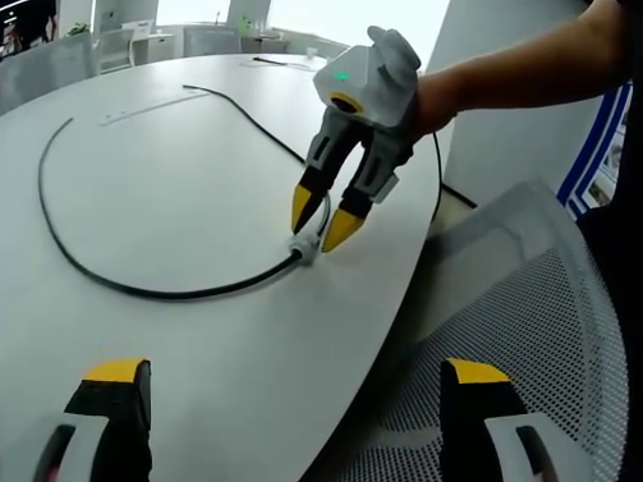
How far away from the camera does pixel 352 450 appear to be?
0.155 metres

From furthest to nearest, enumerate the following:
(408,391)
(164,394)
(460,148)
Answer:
1. (460,148)
2. (408,391)
3. (164,394)

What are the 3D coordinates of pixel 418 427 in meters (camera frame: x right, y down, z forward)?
(0.072, 0.130, 0.149)

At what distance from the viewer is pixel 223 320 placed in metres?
0.196

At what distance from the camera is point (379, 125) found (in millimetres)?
206

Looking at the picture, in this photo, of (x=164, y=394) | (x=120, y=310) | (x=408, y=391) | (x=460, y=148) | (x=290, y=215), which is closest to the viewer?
(x=164, y=394)

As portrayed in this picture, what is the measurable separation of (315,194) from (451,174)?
243.7 cm

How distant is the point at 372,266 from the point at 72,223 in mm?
340

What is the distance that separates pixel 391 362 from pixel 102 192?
0.376 m

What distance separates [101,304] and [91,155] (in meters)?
0.285

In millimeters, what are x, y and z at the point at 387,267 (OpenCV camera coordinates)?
(74, 29, 292)

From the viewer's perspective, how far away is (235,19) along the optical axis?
2365 millimetres

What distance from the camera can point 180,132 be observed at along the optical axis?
390 mm

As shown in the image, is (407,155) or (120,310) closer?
(120,310)

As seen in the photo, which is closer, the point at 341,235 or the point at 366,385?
the point at 366,385

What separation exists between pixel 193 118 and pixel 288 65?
0.923 meters

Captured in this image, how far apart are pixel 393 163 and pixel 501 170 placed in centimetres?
241.9

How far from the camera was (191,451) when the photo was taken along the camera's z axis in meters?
0.119

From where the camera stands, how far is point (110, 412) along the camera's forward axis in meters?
0.050

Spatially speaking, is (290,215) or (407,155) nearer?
(407,155)

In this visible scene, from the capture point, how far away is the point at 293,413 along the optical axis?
0.160m

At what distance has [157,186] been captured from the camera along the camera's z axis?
0.924ft

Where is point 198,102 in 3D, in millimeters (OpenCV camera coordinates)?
(-269, -314, 507)
